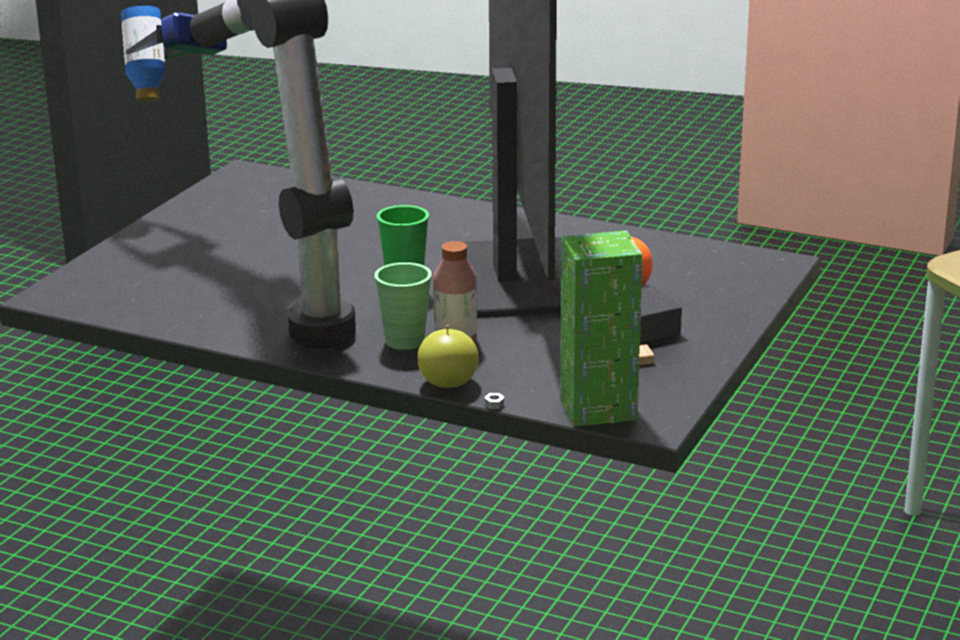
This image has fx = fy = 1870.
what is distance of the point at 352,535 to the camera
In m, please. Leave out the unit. 3.13
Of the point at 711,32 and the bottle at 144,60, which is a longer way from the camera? point at 711,32
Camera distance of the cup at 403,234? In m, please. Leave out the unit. 2.37
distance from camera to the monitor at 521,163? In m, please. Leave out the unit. 2.32
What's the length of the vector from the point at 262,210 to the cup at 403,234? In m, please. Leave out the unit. 0.38
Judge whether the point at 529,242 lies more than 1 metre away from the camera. yes
